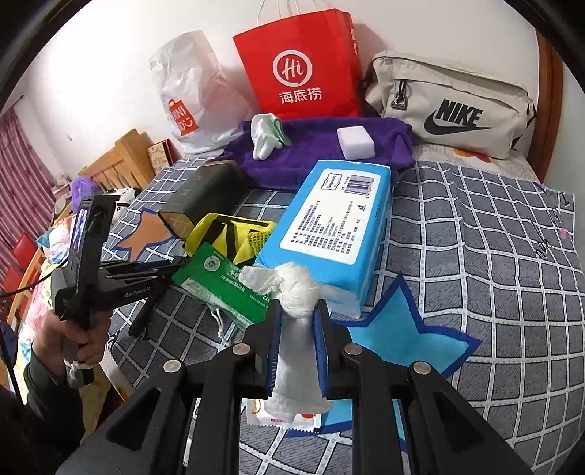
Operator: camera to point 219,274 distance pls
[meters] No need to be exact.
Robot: 0.21m.
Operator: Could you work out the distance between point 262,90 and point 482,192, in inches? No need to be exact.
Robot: 19in.
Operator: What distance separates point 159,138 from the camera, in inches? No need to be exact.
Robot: 30in.
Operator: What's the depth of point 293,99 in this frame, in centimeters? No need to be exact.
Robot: 40cm.
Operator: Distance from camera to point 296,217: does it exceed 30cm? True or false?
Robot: False.
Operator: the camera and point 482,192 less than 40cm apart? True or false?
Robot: True.
